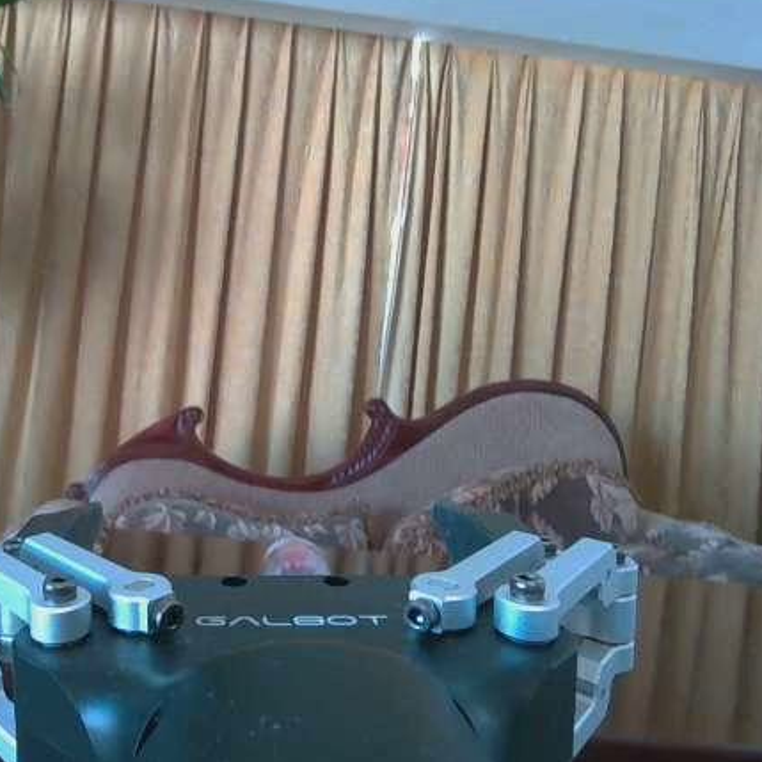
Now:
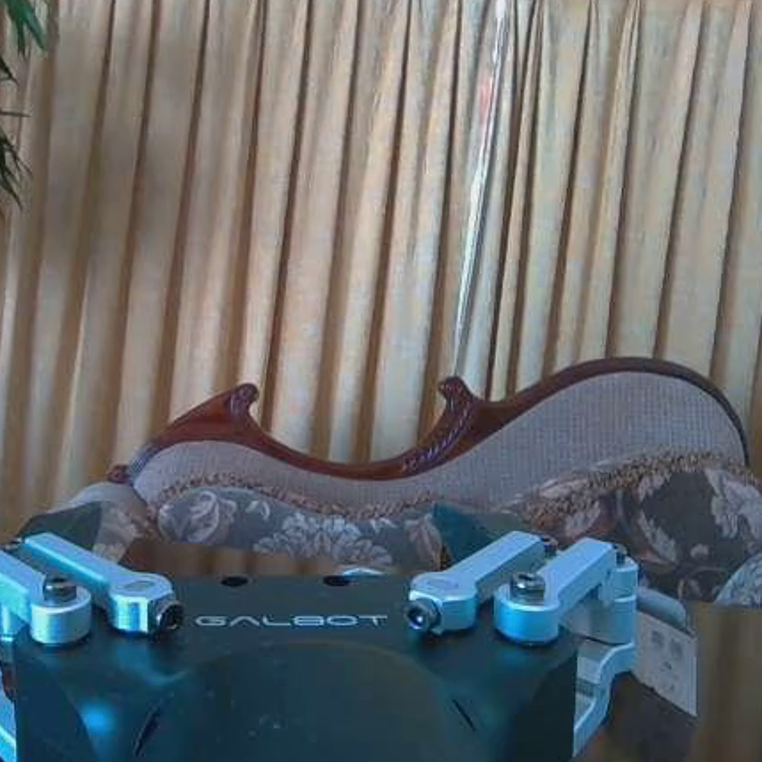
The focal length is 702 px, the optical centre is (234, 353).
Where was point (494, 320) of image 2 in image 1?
[414, 347]
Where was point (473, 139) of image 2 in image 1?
[393, 185]
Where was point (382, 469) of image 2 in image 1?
[315, 482]
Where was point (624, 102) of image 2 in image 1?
[522, 155]
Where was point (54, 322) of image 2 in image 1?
[8, 350]
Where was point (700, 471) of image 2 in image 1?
[582, 477]
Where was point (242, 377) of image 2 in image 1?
[187, 400]
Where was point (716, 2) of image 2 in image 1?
[597, 71]
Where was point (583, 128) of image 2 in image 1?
[488, 177]
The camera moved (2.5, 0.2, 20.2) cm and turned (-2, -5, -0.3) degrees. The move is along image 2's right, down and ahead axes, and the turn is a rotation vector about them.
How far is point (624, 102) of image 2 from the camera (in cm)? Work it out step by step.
Match in image 1: (522, 155)
Lens distortion: small
Corrected for the turn = (522, 155) rotated by (2, 5, 0.3) degrees = (601, 121)
Parallax in x = 601 - 624 = -23 px
Pixels from centre = 601 - 234 = 367 px
Depth = (focal length · move right - pixels from centre · move ahead) / parallax = (702 · 2.5 - 367 · 20.2) / (-23) = (1755 - 7413.4) / (-23) = -5658.4 / (-23) = 246.0 cm
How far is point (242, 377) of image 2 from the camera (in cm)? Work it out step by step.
Match in image 1: (187, 400)
Lens distortion: small
Corrected for the turn = (187, 400) rotated by (2, 5, 0.3) degrees = (248, 375)
Parallax in x = 248 - 242 = 6 px, too small to triangulate
Depth by eye ≈ 243.8 cm
